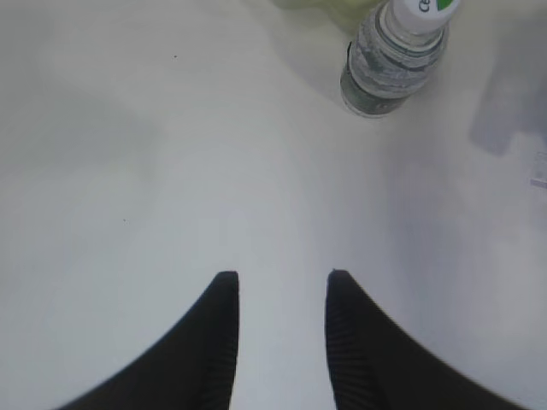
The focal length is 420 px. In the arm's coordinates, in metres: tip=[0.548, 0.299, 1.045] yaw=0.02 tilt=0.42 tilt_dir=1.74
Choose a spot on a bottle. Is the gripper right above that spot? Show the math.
Bottle: pixel (396, 51)
Spot straight below the gripper: (297, 242)
Offset right in the picture ≈ 0.060 m
Offset up in the picture ≈ 0.125 m
Picture right, in the arm's axes = (cos(yaw), sin(yaw)) = (cos(0.02), sin(0.02)) = (1.000, 0.020)
Picture up, in the arm's axes = (-sin(yaw), cos(yaw)) = (-0.020, 1.000)
Move = offset right · picture right + offset up · picture up = 0.060 · (1.000, 0.020) + 0.125 · (-0.020, 1.000) = (0.057, 0.126) m
New position = tip + move = (0.548, 0.299) + (0.057, 0.126) = (0.605, 0.425) m
Length of the move = √(0.057² + 0.126²) = 0.138 m
Lined up (within 0.02 m)? 0.138 ≥ 0.02, so no
